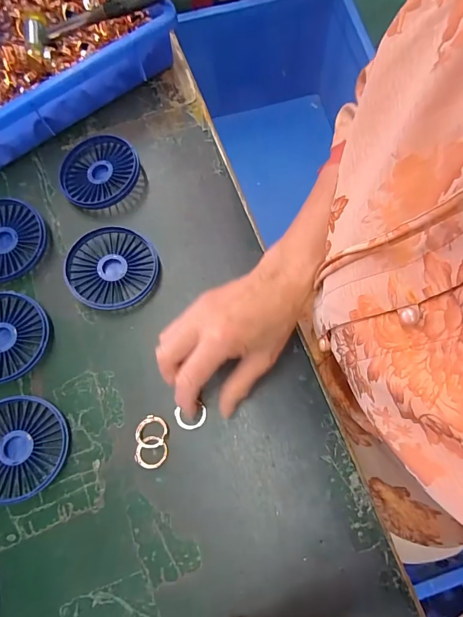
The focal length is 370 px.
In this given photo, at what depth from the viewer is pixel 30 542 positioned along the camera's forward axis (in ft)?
1.050

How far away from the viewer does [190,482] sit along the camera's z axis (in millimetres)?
325

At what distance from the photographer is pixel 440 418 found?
0.616 ft

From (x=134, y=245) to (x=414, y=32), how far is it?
289 millimetres

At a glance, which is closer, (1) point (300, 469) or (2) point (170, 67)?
(1) point (300, 469)

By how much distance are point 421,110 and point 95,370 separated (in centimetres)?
33.0

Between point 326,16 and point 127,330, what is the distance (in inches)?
29.79

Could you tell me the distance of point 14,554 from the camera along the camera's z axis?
319mm

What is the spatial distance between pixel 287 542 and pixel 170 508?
105 mm

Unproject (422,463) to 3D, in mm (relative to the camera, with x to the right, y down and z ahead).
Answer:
(118, 96, 214)

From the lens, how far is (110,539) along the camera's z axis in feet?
1.038

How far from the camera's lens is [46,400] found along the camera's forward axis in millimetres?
350

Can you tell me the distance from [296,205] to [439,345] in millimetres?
807

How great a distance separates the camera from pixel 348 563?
0.972 feet

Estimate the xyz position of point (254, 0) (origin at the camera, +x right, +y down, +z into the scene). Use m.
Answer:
(0.048, -0.553, 0.690)

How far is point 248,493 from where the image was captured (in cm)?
31.9

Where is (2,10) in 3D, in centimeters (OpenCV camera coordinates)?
(-27.5, -36.1, 48.8)

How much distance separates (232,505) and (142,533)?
3.15 inches

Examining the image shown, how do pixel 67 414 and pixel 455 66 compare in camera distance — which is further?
pixel 67 414

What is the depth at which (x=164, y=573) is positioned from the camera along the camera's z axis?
305 millimetres

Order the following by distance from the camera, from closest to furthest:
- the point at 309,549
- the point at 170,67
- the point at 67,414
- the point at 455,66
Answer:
1. the point at 455,66
2. the point at 309,549
3. the point at 67,414
4. the point at 170,67

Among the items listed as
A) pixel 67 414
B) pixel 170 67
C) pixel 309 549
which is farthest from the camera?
pixel 170 67

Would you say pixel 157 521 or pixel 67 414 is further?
pixel 67 414
